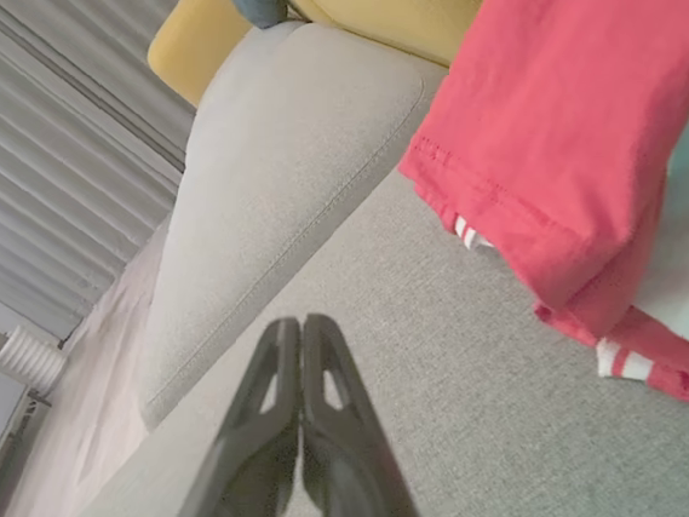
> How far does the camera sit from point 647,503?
about 16.0 centimetres
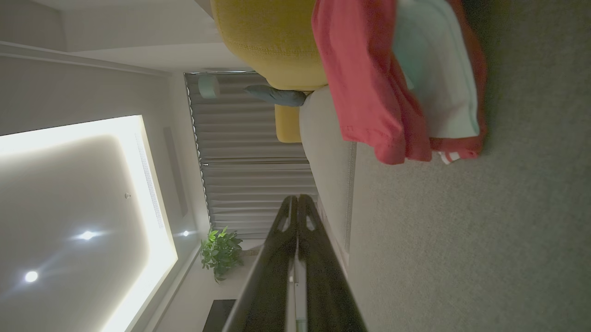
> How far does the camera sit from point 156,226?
about 324.7 centimetres
